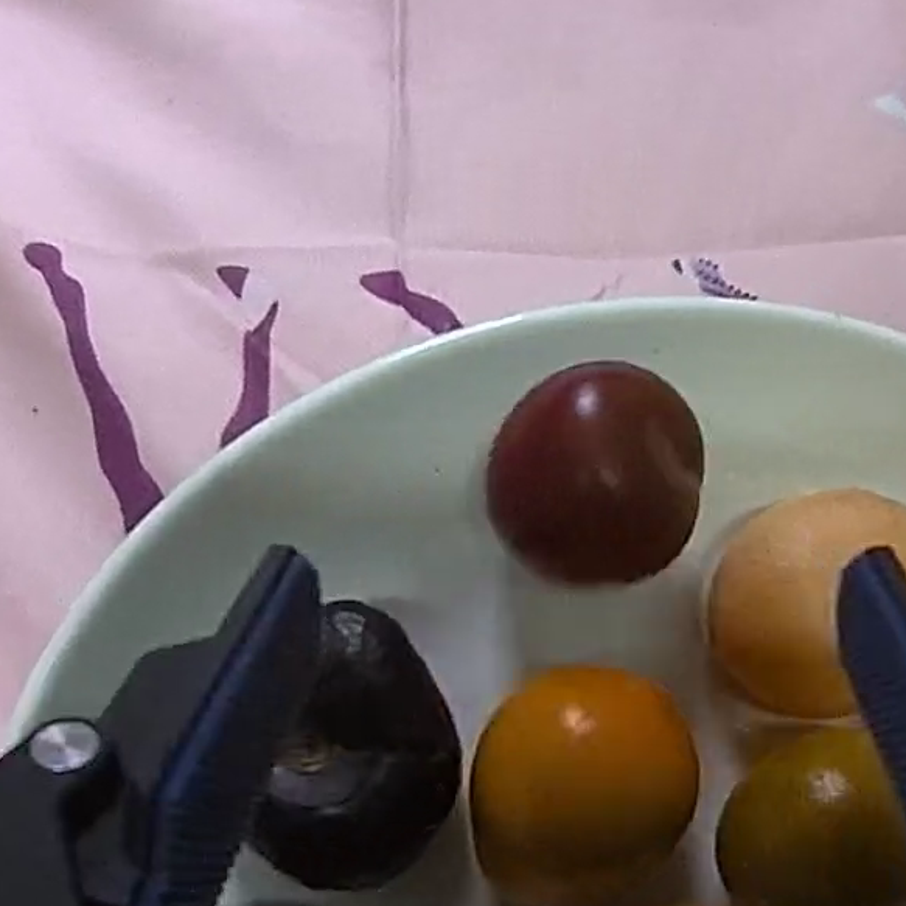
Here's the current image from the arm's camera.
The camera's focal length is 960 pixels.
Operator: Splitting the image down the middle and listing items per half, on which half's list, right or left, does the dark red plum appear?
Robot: right
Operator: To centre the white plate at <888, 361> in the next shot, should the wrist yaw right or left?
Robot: right
